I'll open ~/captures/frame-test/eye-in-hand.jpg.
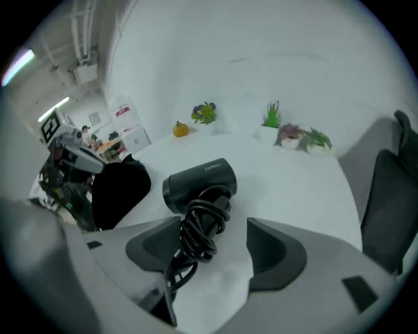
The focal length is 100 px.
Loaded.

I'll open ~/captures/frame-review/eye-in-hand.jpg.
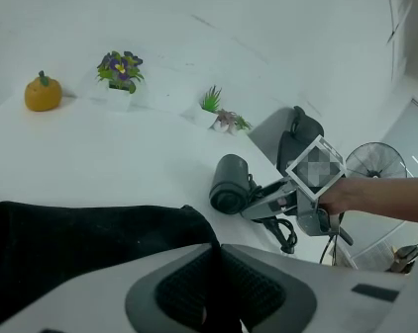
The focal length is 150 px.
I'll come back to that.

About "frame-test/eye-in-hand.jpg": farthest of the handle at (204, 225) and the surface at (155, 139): The surface at (155, 139).
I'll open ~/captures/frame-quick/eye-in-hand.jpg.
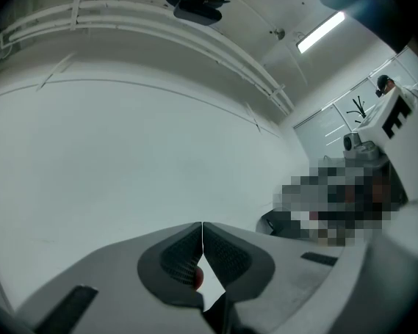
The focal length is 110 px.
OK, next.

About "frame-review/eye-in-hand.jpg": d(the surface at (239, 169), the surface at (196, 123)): 30 centimetres.
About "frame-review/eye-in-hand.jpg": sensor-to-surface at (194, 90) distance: 48 centimetres.
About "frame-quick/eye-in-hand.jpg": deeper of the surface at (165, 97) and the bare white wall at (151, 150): The surface at (165, 97).
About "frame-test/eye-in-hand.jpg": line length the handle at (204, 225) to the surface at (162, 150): 44 centimetres.
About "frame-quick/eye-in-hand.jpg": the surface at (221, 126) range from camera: 105 centimetres.
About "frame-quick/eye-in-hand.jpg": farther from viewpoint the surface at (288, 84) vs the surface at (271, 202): The surface at (288, 84).
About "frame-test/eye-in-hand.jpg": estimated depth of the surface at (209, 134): 47 centimetres.
